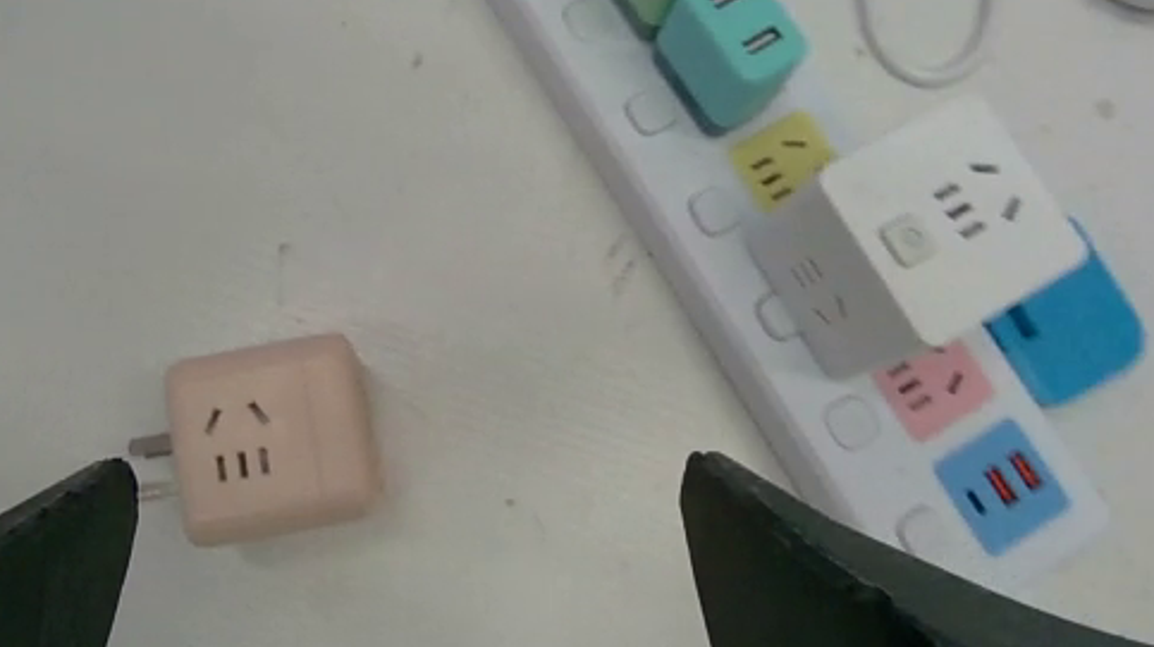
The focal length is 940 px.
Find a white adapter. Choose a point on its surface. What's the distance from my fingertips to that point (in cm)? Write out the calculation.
Where the fingertips would meet: pixel (410, 469), depth ≈ 14.8 cm
White adapter: pixel (928, 230), depth ≈ 25.5 cm
Ahead = object depth - fingertip depth = 25.5 - 14.8 = 10.7 cm
Right of the fingertips ≈ 13.6 cm
Down from the fingertips ≈ -4.8 cm
Total distance = √(ahead² + right² + down²) = √(10.7² + 13.6² + (-4.8)²) = 18.0 cm
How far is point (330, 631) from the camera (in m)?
0.317
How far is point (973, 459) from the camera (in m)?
0.302
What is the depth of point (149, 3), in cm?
36.6
